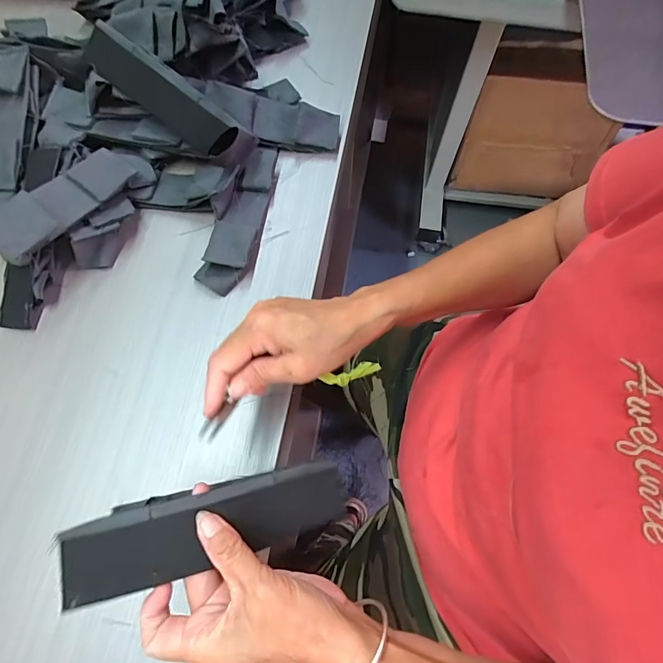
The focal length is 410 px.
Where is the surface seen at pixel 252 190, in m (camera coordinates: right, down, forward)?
(-0.088, -0.155, 0.453)

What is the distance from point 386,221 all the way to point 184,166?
38.82 inches

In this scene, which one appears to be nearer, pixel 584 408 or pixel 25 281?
pixel 584 408

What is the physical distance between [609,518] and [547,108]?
1062mm

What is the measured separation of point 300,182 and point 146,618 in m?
0.421

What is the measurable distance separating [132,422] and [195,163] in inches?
11.19

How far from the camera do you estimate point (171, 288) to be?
0.439 m

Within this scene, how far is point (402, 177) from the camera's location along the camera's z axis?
1354 millimetres

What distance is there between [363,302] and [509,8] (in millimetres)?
567

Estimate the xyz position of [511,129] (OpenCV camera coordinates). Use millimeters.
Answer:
(448, -505, 1024)

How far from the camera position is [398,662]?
0.242 metres

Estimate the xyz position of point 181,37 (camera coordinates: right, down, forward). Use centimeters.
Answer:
(-14.9, -29.4, 40.9)

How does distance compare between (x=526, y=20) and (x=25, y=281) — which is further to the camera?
(x=526, y=20)

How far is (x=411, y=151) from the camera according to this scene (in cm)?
134.5

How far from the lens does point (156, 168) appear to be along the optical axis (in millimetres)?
462

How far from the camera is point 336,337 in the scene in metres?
0.287

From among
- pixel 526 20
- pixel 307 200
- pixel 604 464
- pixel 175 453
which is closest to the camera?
pixel 604 464

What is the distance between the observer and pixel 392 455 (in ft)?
1.507

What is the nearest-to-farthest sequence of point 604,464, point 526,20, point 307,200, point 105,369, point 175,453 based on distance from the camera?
point 604,464
point 175,453
point 105,369
point 307,200
point 526,20

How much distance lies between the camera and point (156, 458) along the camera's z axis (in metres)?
0.376

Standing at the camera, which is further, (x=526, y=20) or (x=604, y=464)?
(x=526, y=20)

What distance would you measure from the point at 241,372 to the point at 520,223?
0.275 m

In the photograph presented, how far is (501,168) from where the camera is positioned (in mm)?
1128
